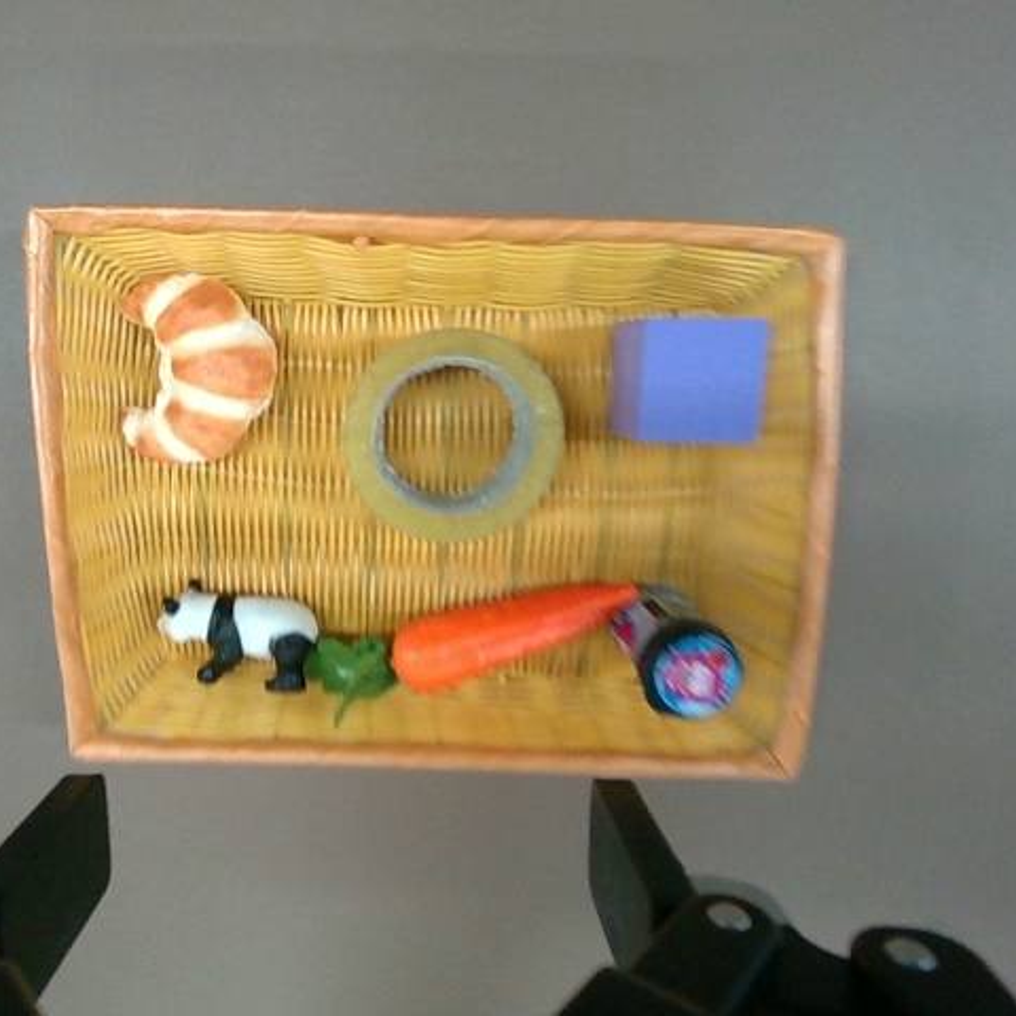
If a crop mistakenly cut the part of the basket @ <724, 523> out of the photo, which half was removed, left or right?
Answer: Right
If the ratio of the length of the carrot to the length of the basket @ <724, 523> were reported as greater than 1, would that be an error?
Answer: Yes
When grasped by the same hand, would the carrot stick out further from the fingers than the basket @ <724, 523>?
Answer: No
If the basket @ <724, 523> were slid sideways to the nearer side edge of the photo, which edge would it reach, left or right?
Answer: Right
